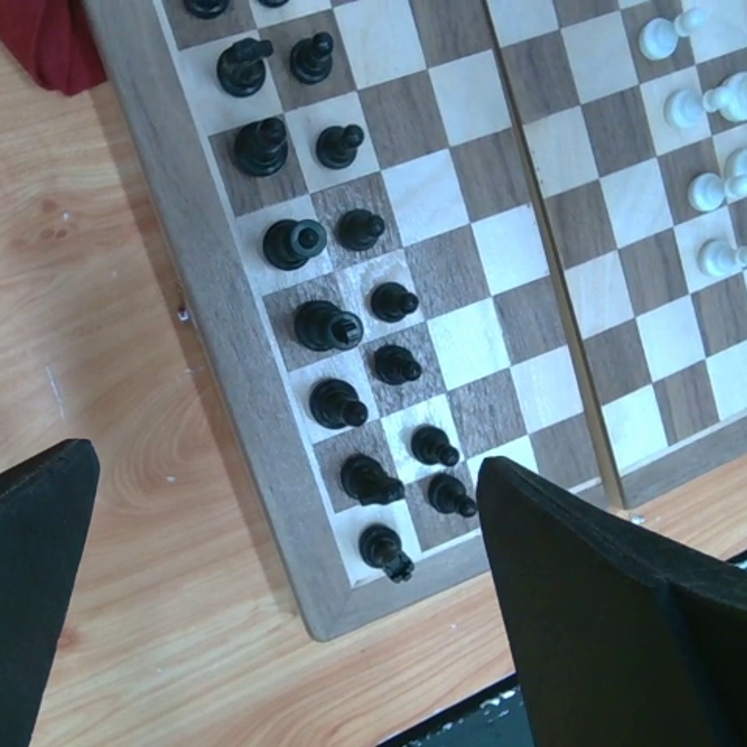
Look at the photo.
In the gripper's forward direction, the gap from the tips to the chessboard @ x=617, y=369 measures 0.110m.
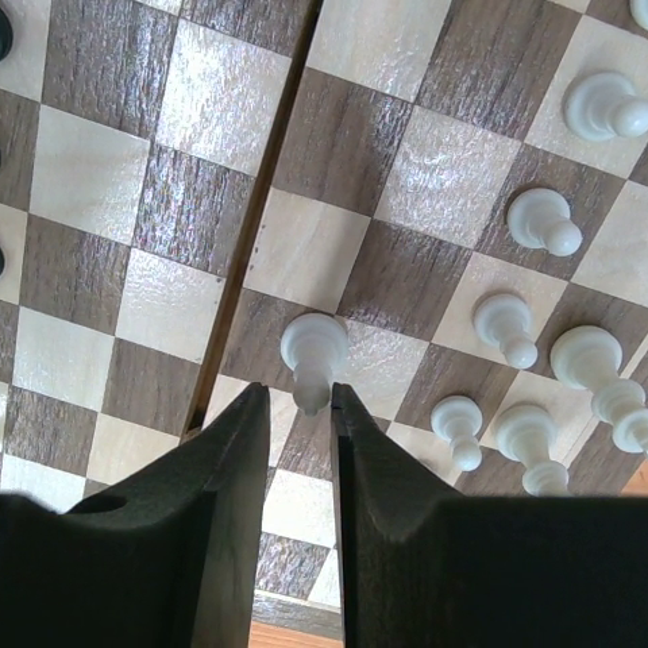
In the gripper's forward direction, the gap from the tips to the wooden chessboard @ x=131, y=104 measures 0.054m.
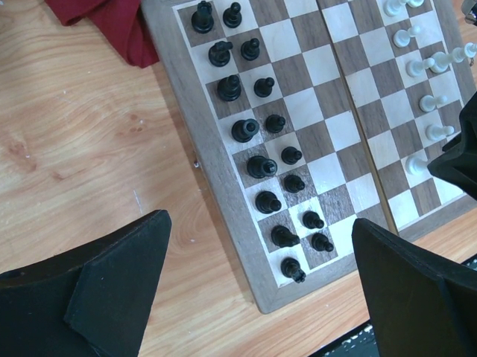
In the gripper's forward direction, the gap from the tips to the white pawn @ x=430, y=102 measures 0.179m.
